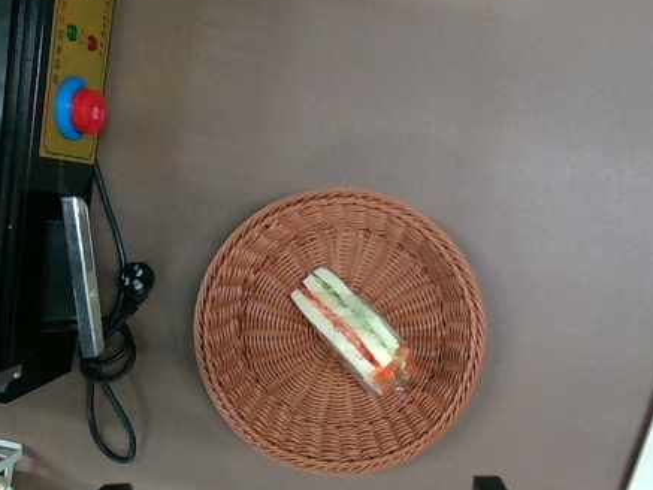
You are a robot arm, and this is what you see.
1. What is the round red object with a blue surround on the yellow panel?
It is a push button.
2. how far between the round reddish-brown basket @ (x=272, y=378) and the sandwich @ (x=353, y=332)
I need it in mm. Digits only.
116
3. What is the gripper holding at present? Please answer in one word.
Nothing
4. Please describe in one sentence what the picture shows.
A wrapped sandwich lies in a round, reddish-brown wicker basket on a greyish-brown surface, with a black machine and its coiled power cable to the left.
